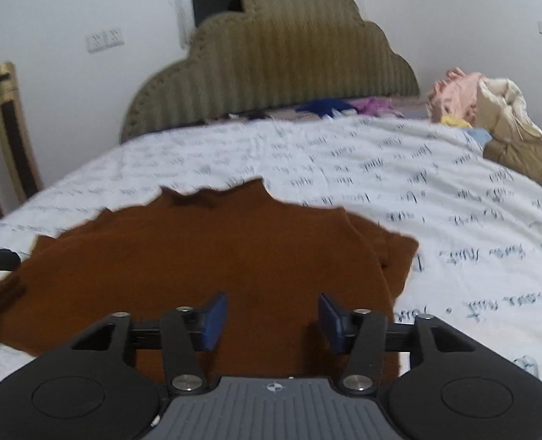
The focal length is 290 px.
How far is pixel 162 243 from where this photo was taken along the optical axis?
0.308 metres

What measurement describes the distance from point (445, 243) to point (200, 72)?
4.300 feet

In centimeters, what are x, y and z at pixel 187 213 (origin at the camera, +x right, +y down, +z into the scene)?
(-10.8, -0.8, 36.4)

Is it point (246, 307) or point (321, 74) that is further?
point (321, 74)

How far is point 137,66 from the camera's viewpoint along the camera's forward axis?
1106mm

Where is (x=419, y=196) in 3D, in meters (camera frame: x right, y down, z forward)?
(0.192, -0.032, 0.341)

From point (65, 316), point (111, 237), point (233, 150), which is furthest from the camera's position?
point (233, 150)

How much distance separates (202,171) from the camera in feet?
1.683

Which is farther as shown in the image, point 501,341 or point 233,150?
point 233,150

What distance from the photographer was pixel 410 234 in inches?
10.78

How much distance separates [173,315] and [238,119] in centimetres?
130.1

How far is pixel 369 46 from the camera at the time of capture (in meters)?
1.607

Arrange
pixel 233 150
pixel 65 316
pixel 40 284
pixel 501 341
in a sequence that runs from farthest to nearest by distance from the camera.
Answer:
pixel 233 150, pixel 40 284, pixel 65 316, pixel 501 341

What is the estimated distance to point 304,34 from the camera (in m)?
1.375

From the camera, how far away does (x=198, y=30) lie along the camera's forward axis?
1.145 m

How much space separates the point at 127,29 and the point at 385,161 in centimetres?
128.6

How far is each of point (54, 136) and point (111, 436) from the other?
1445 mm

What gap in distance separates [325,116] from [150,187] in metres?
0.815

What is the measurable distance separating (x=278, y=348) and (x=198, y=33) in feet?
4.676

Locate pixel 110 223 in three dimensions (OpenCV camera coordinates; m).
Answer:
(-0.226, 0.003, 0.364)

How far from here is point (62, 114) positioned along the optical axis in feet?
3.298

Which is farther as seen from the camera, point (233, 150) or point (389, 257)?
point (233, 150)

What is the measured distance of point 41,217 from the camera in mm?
407
